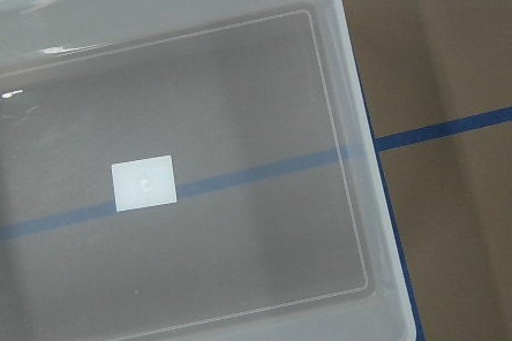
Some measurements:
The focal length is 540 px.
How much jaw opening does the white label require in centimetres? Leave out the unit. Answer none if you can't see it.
4.4
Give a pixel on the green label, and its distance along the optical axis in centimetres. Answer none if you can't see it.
none
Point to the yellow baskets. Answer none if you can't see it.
none
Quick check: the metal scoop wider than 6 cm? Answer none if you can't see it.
none
